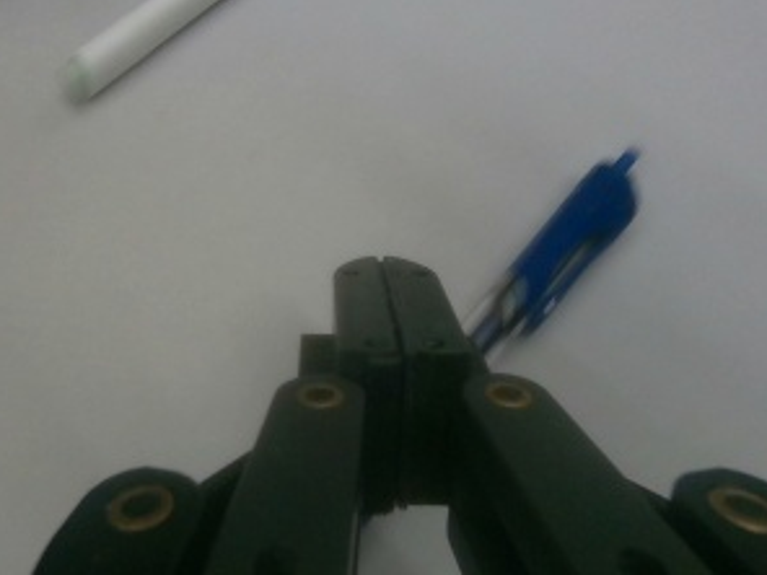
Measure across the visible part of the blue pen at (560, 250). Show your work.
Physical span ≈ 1.5 cm
Edge pixels: (539, 233), (585, 271)
Span in pixels = sqrt((585 - 539)^2 + (271 - 233)^2) = 60 px
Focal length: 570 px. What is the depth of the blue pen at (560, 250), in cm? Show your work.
Distance from the camera = focal length * physical span / span in pixels = 570 * 1.5 / 60 = 14.2 cm
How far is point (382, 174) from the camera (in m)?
0.16
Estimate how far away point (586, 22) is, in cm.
17.7
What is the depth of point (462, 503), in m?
0.07
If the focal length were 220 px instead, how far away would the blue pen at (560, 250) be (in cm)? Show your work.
Distance from the camera = focal length * physical span / span in pixels = 220 * 1.5 / 60 = 5.5 cm
